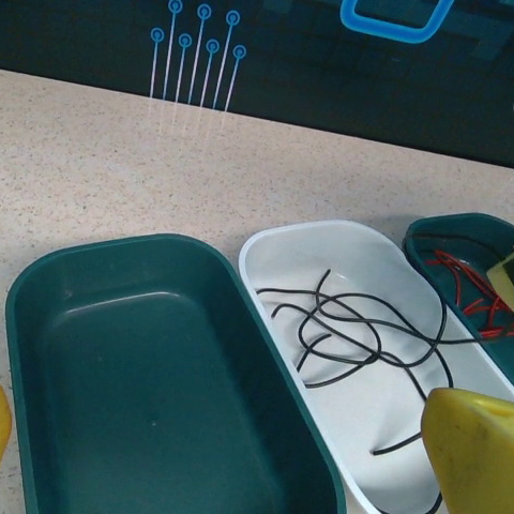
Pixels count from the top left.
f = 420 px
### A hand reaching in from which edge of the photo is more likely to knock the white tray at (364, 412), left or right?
right

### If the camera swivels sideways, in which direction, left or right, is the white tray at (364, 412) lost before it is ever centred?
left

